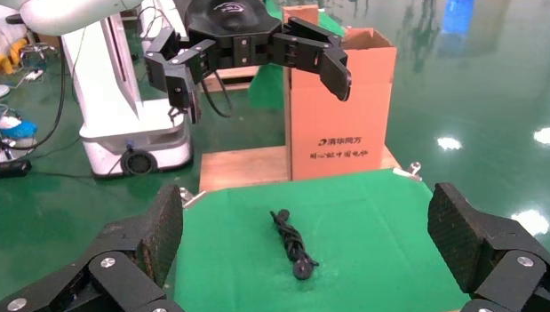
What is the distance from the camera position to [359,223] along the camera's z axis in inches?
32.47

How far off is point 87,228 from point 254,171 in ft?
2.96

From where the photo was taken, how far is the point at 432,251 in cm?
74.4

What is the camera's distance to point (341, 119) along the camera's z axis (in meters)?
1.50

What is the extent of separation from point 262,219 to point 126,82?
5.004 feet

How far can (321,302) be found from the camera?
657 millimetres

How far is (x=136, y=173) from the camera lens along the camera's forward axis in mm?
2264

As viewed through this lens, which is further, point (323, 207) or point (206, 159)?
point (206, 159)

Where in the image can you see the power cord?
(292, 243)

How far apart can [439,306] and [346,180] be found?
1.284 feet

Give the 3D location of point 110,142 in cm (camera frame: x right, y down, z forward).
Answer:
(-90.1, -7.0, 214.6)

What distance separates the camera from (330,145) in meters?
1.56

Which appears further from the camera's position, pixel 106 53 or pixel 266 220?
pixel 106 53

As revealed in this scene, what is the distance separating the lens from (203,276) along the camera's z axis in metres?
0.72

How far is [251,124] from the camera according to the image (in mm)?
2616

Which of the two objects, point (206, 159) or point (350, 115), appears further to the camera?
point (206, 159)

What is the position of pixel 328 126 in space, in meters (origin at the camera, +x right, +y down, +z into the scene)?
(0.207, -0.112, 1.512)

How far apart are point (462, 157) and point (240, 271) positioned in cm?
158.6
